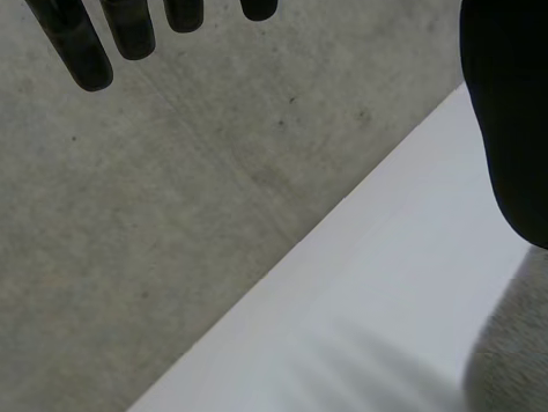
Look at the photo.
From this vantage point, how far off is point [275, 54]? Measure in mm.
667 mm, roughly.
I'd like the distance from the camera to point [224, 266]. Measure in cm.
The depth is 65.8 cm.
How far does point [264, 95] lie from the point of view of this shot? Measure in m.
About 0.664 m from the camera.
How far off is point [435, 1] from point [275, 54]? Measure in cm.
Estimated: 30.4 cm.
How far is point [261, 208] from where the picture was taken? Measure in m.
About 0.671 m.
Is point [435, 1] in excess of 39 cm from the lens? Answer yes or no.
yes
